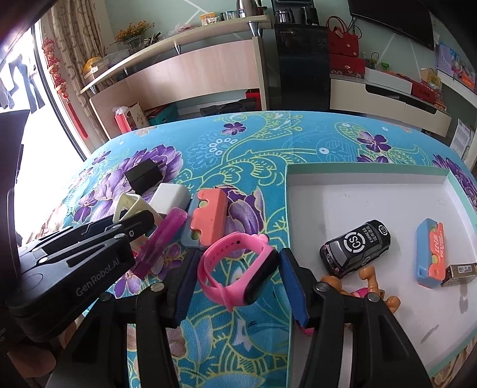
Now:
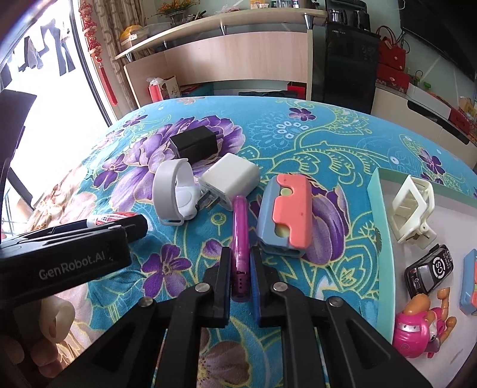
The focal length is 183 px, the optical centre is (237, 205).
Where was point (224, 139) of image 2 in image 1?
[167, 166]
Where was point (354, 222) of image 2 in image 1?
[269, 218]
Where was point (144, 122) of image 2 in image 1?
[108, 159]
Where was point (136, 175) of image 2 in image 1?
[104, 208]
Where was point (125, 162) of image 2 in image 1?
[95, 198]
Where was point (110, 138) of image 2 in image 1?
[82, 176]
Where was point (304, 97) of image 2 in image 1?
[260, 102]
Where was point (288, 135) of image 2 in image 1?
[217, 152]
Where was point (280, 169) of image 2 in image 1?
[207, 185]
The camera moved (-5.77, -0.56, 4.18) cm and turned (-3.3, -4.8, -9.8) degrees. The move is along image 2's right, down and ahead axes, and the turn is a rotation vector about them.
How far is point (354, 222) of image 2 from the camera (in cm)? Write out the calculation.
In image 1: (269, 218)
Lens distortion: too large to triangulate
Depth ≈ 13.7 cm
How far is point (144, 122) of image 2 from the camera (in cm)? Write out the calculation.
In image 1: (108, 159)
Lens distortion: too large to triangulate
Depth ≈ 32.7 cm
